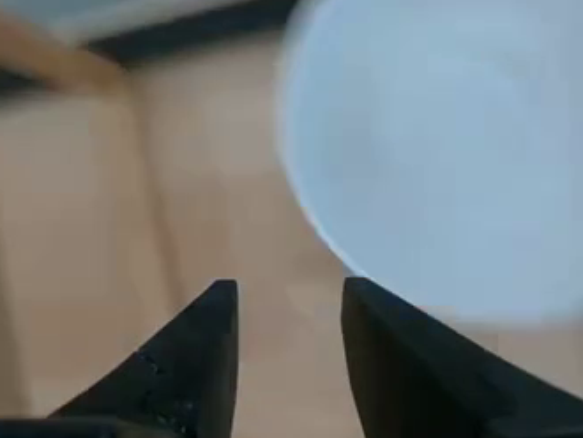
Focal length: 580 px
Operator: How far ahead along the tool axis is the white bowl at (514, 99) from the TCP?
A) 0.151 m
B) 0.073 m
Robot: A
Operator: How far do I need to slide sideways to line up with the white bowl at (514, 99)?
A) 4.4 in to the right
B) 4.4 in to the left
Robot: A
